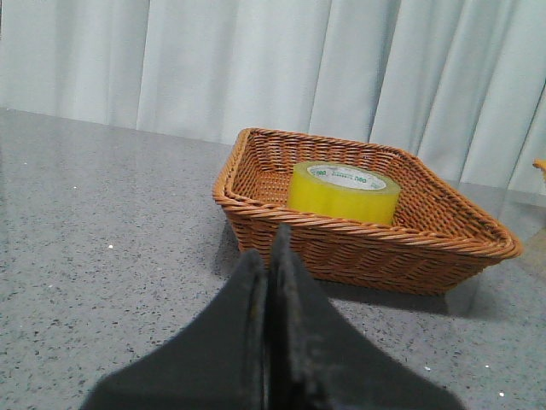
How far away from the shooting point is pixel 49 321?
250 mm

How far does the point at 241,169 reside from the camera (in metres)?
0.447

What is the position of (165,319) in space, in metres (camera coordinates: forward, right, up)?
(0.269, -0.069, -0.085)

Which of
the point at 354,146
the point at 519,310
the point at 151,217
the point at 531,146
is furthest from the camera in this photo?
the point at 531,146

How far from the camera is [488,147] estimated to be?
786mm

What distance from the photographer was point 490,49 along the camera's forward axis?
74.0 cm

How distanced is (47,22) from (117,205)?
0.464m

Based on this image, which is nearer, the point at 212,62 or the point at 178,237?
the point at 178,237

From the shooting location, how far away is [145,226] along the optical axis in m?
0.392

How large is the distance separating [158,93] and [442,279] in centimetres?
59.3

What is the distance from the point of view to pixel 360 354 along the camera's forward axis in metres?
0.070

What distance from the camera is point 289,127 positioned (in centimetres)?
77.5

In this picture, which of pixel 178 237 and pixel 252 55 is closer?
pixel 178 237

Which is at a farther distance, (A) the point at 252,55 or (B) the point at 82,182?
(A) the point at 252,55

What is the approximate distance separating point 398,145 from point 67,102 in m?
0.610

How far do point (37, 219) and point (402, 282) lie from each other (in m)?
0.319

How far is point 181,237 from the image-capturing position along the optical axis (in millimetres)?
384

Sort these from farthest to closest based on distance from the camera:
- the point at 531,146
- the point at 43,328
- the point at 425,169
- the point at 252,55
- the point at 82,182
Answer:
the point at 531,146, the point at 252,55, the point at 425,169, the point at 82,182, the point at 43,328

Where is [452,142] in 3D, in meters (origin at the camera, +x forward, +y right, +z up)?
(0.791, 0.336, 0.082)

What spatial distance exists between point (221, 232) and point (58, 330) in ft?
0.596

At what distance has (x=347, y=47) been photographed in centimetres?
72.8

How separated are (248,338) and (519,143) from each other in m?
0.851

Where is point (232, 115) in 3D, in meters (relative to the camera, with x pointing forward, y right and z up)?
(0.771, -0.076, 0.129)
